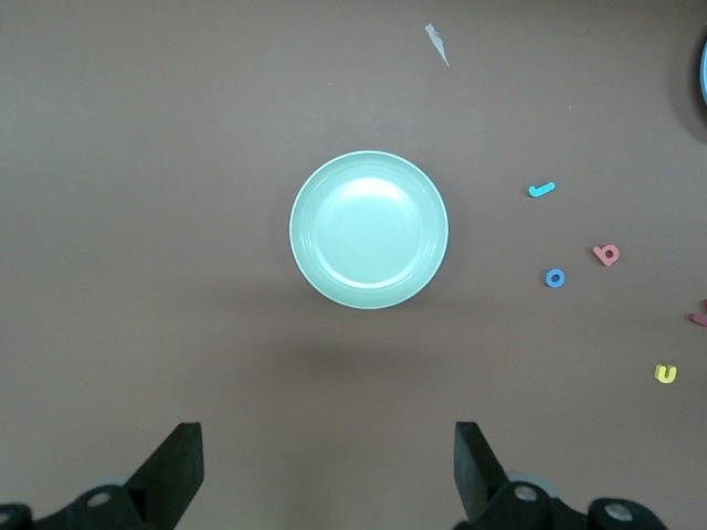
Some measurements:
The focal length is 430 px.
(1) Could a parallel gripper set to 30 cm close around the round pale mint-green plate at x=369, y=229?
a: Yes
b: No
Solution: a
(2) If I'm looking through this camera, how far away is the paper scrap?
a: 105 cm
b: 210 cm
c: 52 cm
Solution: c
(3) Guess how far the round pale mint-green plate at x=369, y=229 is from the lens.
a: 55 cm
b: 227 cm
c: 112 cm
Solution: a
